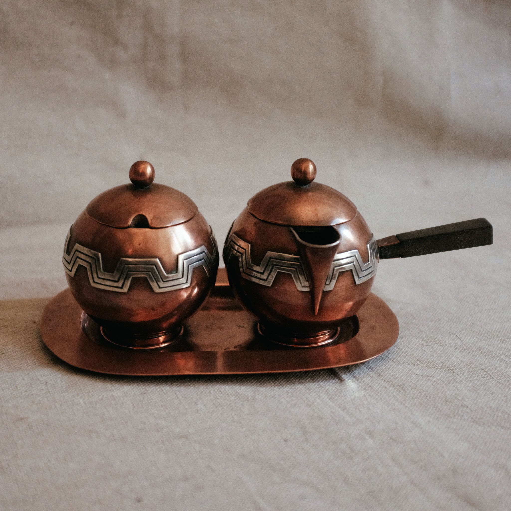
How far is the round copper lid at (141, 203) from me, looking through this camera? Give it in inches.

Around 20.2 in

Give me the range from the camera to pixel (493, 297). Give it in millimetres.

Around 656 mm

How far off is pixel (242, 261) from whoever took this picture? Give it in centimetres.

Around 52.8 cm

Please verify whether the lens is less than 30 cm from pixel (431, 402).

No

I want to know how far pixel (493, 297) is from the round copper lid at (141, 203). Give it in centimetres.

Around 28.7 cm

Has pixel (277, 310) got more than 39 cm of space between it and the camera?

Yes

